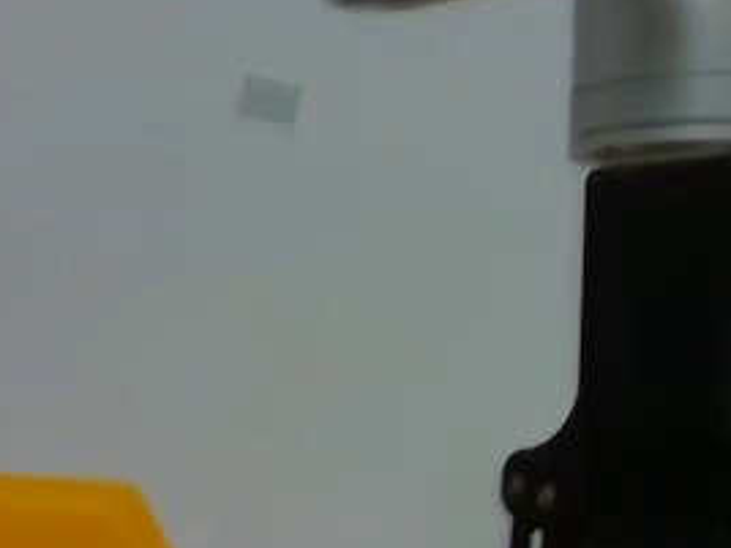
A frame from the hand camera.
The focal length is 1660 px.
Question: What is the depth value of the spot at (53, 4)?
Answer: Approx. 85.3 centimeters.

Question: What's the depth to the spot at (214, 333)?
Answer: Approx. 84.2 centimeters.

Question: Would you say the spot at (350, 317) lies more than 130 centimeters from where the camera is? Reply YES or NO.
Answer: NO.

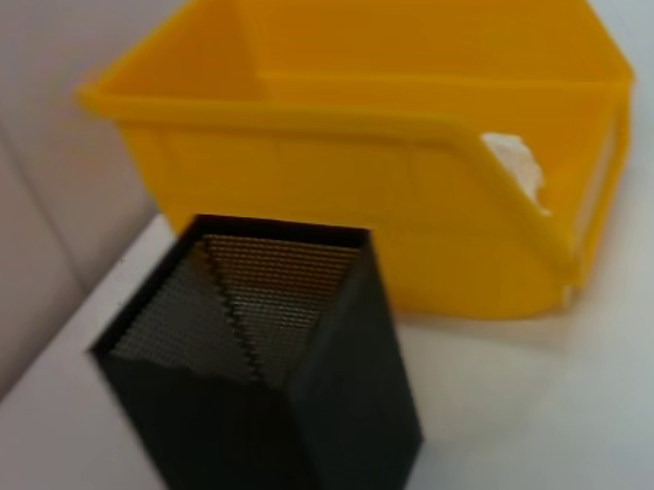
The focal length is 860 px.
Question: What is the depth value of the spot at (16, 193)?
Answer: Approx. 44.6 centimeters.

Question: What's the depth to the spot at (260, 16)?
Answer: Approx. 48.2 centimeters.

Question: Would you say the spot at (371, 94) lies more than 20 centimeters from where the camera is? Reply YES or NO.
Answer: YES.

